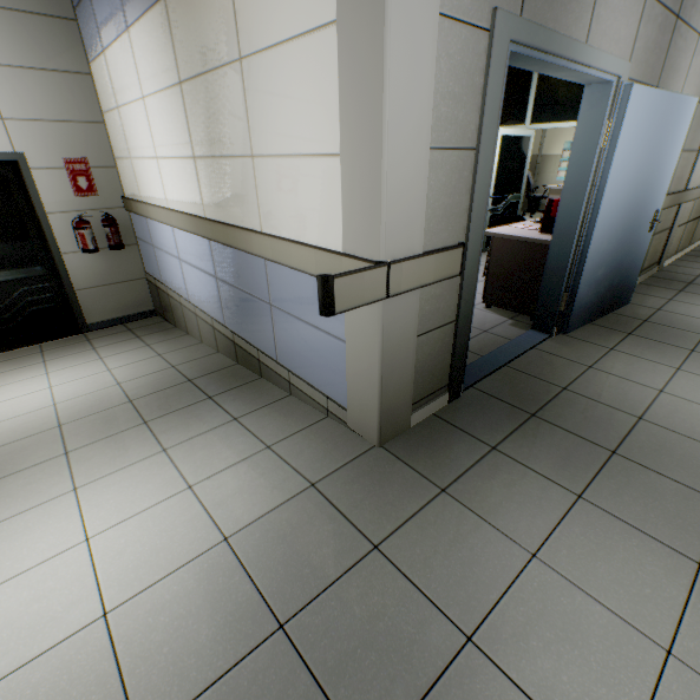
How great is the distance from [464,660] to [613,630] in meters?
0.59

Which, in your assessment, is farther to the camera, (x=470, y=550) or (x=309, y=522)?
(x=309, y=522)

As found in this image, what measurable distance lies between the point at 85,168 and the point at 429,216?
5.06 meters

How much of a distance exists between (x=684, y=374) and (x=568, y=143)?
10.4 meters

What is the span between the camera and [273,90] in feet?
6.84

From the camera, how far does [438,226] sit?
6.61ft

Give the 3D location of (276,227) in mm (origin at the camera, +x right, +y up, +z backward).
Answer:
(-475, 802, -2493)

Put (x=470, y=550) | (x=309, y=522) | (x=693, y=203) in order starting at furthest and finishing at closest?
(x=693, y=203), (x=309, y=522), (x=470, y=550)

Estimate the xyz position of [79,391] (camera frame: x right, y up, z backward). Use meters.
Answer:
(-2.51, -0.39, -3.57)

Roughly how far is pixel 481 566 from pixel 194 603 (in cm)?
121

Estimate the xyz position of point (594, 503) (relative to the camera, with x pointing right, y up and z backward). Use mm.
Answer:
(1261, -791, -1909)

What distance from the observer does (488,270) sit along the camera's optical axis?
4239 millimetres

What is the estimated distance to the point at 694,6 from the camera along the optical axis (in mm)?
3259

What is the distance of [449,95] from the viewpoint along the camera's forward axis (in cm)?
175

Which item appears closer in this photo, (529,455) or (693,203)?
(529,455)

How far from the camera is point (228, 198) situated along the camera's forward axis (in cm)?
291

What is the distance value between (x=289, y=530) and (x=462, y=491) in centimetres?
92

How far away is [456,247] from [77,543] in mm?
2455

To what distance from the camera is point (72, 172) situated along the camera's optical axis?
15.9 feet

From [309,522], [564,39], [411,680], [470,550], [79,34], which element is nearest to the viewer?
[411,680]

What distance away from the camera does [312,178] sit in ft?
6.76

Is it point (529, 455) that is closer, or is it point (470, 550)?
point (470, 550)

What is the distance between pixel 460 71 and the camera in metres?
1.75
